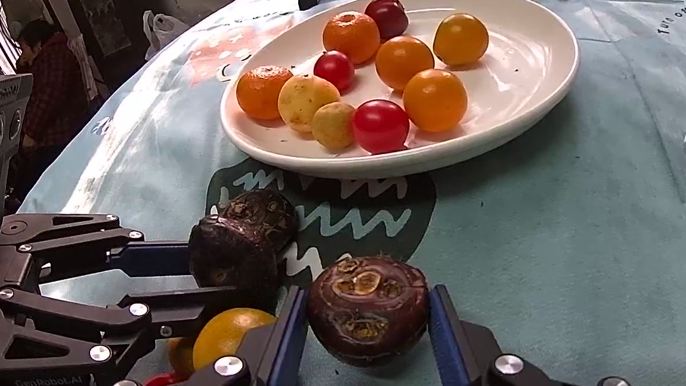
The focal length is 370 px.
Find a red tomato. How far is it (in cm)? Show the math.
Pixel: (380, 124)
Opposite edges: (352, 128), (409, 124)
Size in the image = √((409 - 352)² + (128 - 124)²) = 57 px
Actual size ≈ 3.0 cm
Depth = focal length · actual size / size in the image = 370 · 3.0 / 57 = 19.5 cm
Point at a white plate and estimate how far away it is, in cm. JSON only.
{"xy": [525, 73], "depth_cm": 22.6}
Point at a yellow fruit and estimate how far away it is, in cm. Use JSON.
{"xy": [221, 337], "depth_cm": 11.9}
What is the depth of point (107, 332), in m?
0.097
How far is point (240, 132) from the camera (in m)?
0.216
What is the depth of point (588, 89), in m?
0.209
